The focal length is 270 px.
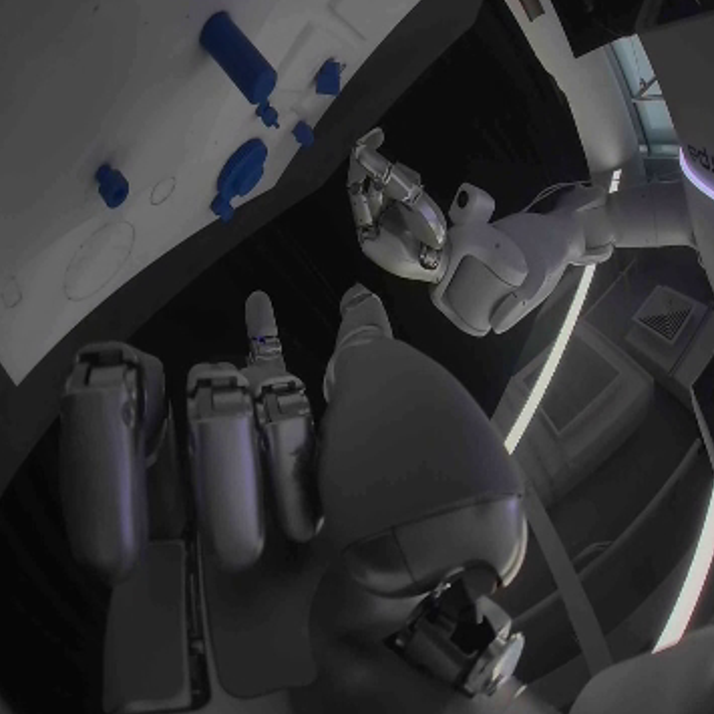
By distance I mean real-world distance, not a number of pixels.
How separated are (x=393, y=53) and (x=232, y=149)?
294mm

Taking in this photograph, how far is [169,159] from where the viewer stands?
0.117 meters

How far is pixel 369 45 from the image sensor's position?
0.220 meters

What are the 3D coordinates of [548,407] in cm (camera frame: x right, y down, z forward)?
(170.1, 37.2, 207.5)

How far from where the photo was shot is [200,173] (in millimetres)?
180

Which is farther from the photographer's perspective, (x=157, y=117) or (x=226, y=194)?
(x=226, y=194)

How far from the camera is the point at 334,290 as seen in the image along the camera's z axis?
0.842 meters

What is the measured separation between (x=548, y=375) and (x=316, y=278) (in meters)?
1.632

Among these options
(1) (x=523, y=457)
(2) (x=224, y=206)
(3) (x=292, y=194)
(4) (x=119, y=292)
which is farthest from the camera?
(1) (x=523, y=457)

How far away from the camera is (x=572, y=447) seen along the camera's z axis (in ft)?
6.247

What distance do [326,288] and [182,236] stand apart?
60.9 cm

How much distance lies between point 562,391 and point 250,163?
267.7 cm

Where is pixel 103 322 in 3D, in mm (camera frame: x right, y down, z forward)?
(-246, -24, 190)

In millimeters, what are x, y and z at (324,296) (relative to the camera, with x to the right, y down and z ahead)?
(-99, -151, 833)

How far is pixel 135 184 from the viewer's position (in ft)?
0.338

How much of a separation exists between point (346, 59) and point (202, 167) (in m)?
0.170

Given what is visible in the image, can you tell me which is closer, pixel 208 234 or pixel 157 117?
pixel 157 117

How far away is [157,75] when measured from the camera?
0.066m

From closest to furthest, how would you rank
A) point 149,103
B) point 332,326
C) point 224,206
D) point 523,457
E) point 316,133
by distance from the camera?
point 149,103, point 224,206, point 316,133, point 332,326, point 523,457

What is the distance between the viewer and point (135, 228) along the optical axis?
14.9cm

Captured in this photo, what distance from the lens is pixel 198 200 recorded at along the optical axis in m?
0.209

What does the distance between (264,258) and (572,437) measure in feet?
8.459

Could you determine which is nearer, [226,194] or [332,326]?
[226,194]
